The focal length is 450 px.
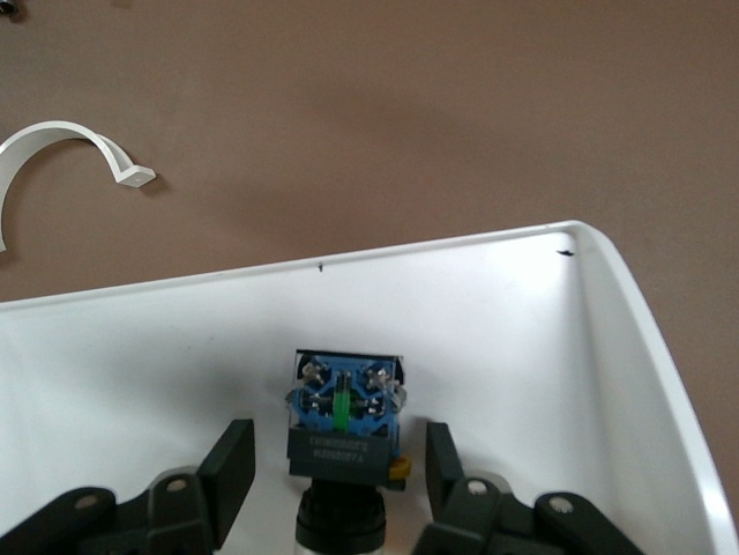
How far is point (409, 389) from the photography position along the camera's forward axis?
171 mm

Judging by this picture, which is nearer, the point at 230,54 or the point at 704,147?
the point at 704,147

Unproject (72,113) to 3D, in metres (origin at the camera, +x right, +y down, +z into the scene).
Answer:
(-0.302, -0.166, 0.445)

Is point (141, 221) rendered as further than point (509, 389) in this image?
Yes

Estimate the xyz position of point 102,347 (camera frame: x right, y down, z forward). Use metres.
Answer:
(-0.122, 0.031, 0.201)

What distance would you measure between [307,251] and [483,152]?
175mm

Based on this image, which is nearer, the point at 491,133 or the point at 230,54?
the point at 491,133

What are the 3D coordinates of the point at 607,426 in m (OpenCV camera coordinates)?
(0.081, 0.050, 0.152)

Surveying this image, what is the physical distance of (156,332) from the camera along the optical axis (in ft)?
0.64

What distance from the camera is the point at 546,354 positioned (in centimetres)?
16.2

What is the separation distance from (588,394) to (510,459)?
3.7 cm

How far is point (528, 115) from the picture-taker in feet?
1.24

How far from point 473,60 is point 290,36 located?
17.2 centimetres

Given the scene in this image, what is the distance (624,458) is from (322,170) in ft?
1.07

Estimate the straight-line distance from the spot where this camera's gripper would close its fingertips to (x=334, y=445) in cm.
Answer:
2.2

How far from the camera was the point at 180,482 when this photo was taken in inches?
4.51

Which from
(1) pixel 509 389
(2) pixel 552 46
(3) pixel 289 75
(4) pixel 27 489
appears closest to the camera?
(1) pixel 509 389

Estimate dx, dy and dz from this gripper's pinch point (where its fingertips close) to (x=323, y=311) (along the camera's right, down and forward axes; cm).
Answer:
(-0.8, -4.7, 1.4)

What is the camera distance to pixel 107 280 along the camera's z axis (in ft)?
1.40

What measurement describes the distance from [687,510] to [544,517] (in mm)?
42

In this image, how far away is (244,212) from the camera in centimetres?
41.0

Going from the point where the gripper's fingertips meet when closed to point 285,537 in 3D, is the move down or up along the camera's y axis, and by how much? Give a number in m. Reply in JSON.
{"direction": "down", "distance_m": 0.039}

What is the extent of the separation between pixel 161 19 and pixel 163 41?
24mm

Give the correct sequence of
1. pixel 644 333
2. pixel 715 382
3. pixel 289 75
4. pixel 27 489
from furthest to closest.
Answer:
pixel 289 75, pixel 715 382, pixel 27 489, pixel 644 333

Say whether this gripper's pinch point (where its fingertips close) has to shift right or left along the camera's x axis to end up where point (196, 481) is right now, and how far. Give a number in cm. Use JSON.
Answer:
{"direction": "left", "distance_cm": 3.5}

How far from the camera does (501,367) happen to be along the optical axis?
165 mm

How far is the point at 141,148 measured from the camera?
16.96 inches
